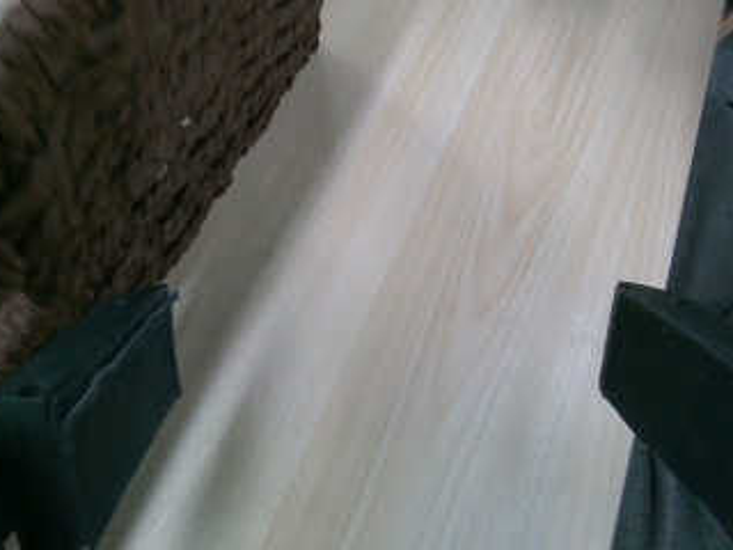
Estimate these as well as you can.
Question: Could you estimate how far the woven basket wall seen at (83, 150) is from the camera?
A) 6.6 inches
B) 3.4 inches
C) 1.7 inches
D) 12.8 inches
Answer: B)

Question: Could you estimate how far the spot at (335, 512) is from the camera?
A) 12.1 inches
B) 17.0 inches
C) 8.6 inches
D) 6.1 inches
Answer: D)

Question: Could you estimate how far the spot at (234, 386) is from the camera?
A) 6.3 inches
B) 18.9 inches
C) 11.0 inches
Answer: A)

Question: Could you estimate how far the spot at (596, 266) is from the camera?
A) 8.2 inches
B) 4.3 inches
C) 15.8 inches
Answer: A)

